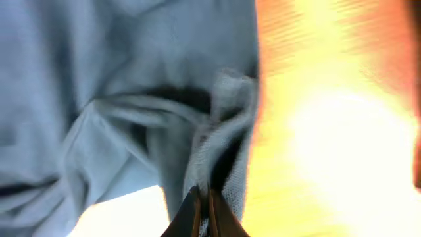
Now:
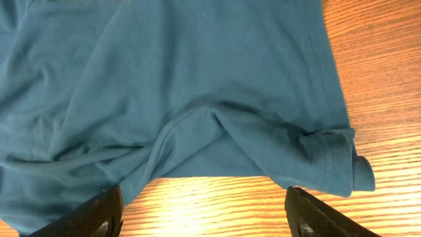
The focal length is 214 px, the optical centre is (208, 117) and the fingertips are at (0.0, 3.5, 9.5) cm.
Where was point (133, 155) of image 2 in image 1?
[48, 193]
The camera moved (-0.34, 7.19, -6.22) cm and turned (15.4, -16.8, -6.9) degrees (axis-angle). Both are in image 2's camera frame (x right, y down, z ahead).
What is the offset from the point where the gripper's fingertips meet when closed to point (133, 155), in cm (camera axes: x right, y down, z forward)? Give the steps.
Same point in image 1: (48, 193)
Lens distortion: small
Without the rotation = (48, 193) rotated by (-15.4, 16.8, 6.9) degrees = (108, 230)
Shift in y = 230 − 155 = 75 px
Pixels from centre = 230 − 117 = 113 px
Depth = (focal length × move down − pixels from centre × move ahead) / shift = (214 × 7.19 − 113 × (-6.22)) / 75 = (1538.66 − (-702.86)) / 75 = 2241.52 / 75 = 29.9 cm
Right of the camera ≈ -10.6 cm
Down from the camera ≈ 5.2 cm
From the fingertips = (right, down, depth) − fingertips = (-10.6, 5.2, 29.9) − (0.0, 3.5, 9.5) = (-10.6, 1.7, 20.4) cm
Between the fingers? no
